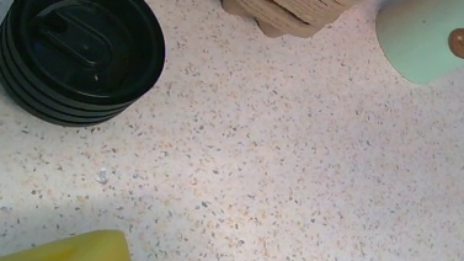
<question>For a time-of-flight sensor at the lens, would the black lid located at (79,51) or the cup return its echo earlier? Answer the black lid or the cup. Format: JSON</question>
<answer>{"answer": "the black lid"}</answer>
<question>If the lens is focused on the cup, should I tell the photographer to turn the focus nearer or farther to sharpen the black lid? Format: JSON</question>
<answer>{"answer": "nearer"}</answer>
<question>Is the black lid farther from the left or right edge of the photo? Format: JSON</question>
<answer>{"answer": "right"}</answer>
<question>Which has fewer pixel columns between it and the image's right edge: the cup or the black lid? Format: JSON</question>
<answer>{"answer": "the cup"}</answer>
<question>Which gripper side, left or right, should face the cup for a sideways push, as the camera sees it? Format: JSON</question>
<answer>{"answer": "right"}</answer>
